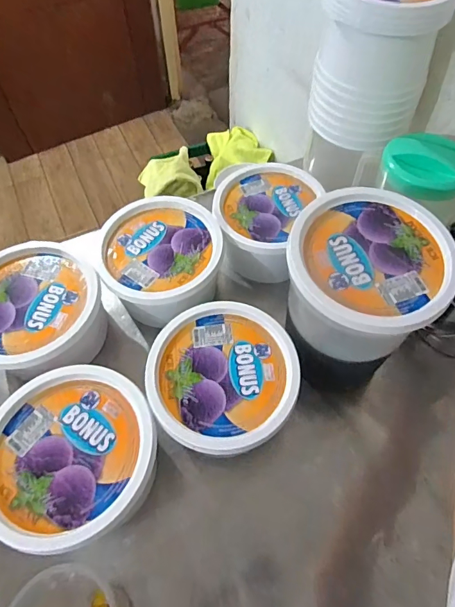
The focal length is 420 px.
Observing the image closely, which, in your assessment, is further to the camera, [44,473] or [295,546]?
[295,546]

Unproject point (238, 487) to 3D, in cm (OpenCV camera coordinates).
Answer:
(1.6, 22.2, 54.7)

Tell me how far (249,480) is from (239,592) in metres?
0.110

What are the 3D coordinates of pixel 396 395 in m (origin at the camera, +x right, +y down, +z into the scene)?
(0.282, 0.150, 0.705)

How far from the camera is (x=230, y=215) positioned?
62.9cm

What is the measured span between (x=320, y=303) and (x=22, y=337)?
1.198 feet

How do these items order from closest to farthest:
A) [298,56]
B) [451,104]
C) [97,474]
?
1. [97,474]
2. [451,104]
3. [298,56]

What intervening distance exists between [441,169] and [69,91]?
6.572 ft

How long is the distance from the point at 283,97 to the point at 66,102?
4.587ft

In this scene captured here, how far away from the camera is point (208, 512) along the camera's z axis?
536 mm

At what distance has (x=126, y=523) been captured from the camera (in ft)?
1.734

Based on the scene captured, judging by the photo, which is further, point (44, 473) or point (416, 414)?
point (416, 414)

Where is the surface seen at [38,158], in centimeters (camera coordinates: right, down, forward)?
(-95.1, -74.5, 216.5)

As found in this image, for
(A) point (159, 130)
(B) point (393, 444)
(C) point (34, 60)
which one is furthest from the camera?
(A) point (159, 130)

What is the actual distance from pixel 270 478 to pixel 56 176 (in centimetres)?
194.0

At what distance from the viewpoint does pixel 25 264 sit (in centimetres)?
59.7

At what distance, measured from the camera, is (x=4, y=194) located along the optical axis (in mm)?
2031

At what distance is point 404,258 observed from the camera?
0.427m

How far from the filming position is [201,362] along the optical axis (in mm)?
510

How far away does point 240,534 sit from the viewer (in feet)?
1.728

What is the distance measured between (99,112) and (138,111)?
211mm

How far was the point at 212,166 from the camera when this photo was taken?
4.228 feet

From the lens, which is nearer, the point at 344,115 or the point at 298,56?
the point at 344,115
